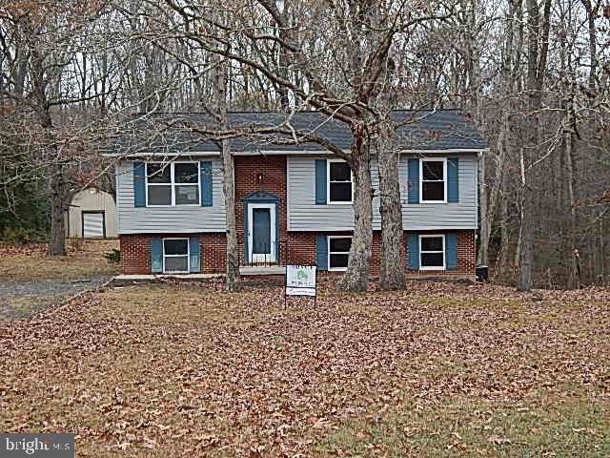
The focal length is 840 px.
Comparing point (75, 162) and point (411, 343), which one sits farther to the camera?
point (75, 162)

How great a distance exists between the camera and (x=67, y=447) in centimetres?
698

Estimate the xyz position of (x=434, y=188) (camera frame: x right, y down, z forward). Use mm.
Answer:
(4013, -1259, 26062)

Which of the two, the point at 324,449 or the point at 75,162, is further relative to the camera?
the point at 75,162

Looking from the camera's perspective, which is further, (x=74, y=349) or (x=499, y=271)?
(x=499, y=271)

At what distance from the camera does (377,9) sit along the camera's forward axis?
18.6 m

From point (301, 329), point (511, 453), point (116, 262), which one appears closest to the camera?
point (511, 453)

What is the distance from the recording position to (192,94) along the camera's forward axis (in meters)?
36.3

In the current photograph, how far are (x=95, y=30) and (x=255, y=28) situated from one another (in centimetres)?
713

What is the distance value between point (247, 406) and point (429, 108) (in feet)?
70.2

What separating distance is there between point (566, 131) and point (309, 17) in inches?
399

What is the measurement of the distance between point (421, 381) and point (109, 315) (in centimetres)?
854

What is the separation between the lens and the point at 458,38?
74.4 feet

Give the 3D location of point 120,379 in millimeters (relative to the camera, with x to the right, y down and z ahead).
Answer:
(-2218, 1805, 10086)

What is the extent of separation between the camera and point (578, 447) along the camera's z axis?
6.71 m

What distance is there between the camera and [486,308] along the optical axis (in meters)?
16.9

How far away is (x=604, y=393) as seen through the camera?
8.75m

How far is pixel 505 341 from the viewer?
40.8ft

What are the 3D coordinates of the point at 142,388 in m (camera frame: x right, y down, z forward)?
(-1.84, 1.81, 9.51)

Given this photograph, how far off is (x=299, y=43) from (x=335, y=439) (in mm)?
14118

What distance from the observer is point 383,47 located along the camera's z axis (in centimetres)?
1805

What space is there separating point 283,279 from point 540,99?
30.5 feet

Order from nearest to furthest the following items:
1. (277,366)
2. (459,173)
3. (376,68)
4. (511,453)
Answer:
(511,453) → (277,366) → (376,68) → (459,173)
